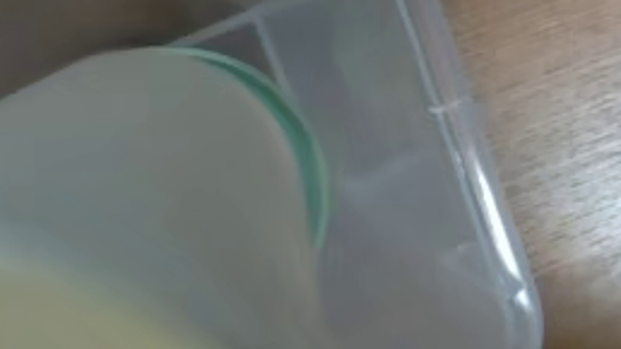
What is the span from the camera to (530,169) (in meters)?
0.309

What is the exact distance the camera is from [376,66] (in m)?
0.286

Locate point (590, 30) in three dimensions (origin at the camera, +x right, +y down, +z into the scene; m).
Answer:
(0.110, -0.057, 0.300)

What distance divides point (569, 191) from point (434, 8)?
96 millimetres

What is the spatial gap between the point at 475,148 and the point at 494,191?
2.0cm

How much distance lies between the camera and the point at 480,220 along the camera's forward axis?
310mm

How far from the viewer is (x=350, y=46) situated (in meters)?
0.283

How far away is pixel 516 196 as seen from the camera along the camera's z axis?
1.020 feet

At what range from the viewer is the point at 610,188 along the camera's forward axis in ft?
1.047

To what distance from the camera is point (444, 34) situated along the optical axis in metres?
0.288

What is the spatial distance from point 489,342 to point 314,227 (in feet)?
0.309

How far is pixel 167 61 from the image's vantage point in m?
0.267

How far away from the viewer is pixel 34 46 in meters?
0.259

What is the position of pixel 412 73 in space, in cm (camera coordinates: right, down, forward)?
(3.8, -3.8, 29.0)

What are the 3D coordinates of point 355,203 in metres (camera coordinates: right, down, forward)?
(0.017, 0.011, 0.297)

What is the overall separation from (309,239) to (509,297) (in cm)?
9.2
